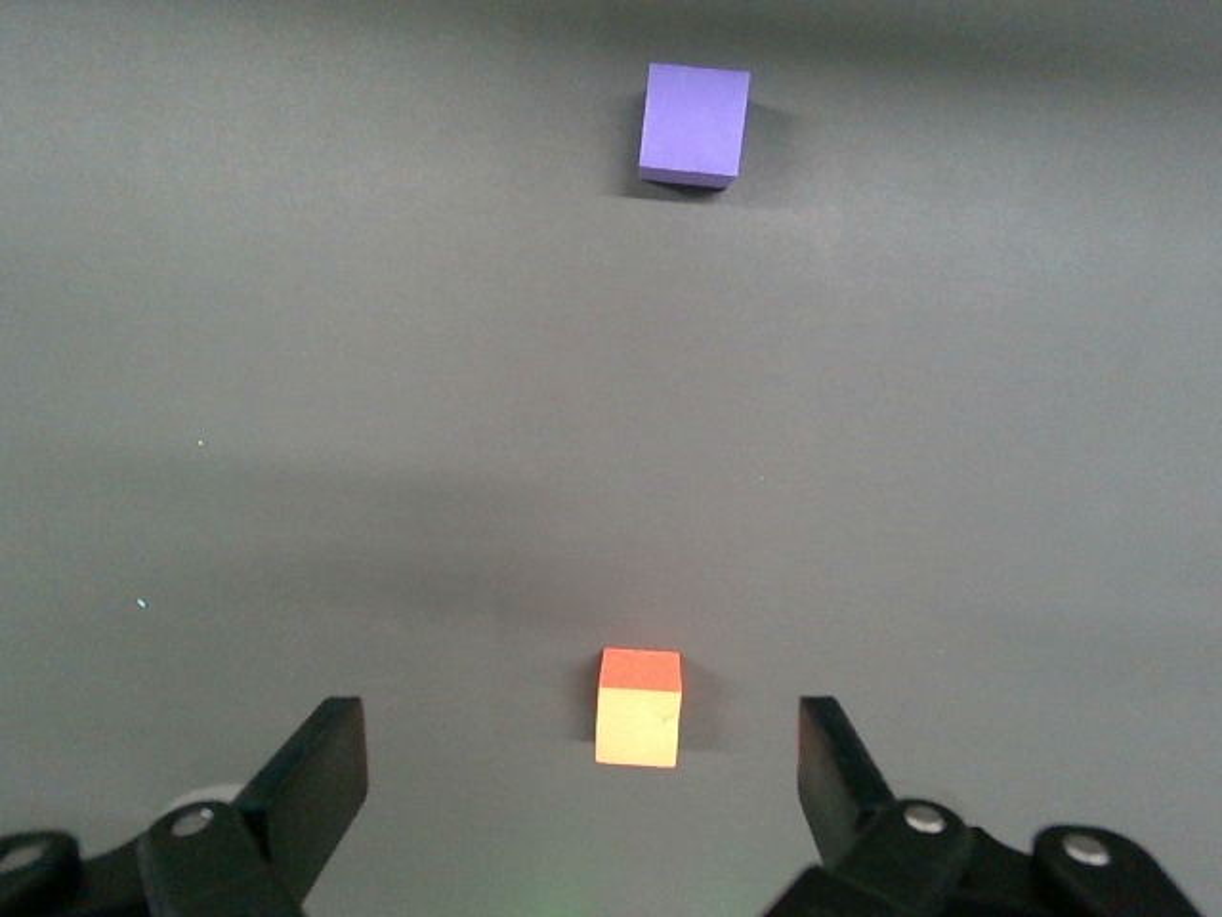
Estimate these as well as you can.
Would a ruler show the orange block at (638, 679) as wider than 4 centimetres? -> Yes
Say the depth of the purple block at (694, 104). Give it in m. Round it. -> 0.44 metres
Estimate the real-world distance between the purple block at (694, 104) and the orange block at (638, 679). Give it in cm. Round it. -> 39 centimetres
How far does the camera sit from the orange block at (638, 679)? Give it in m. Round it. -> 0.55 metres
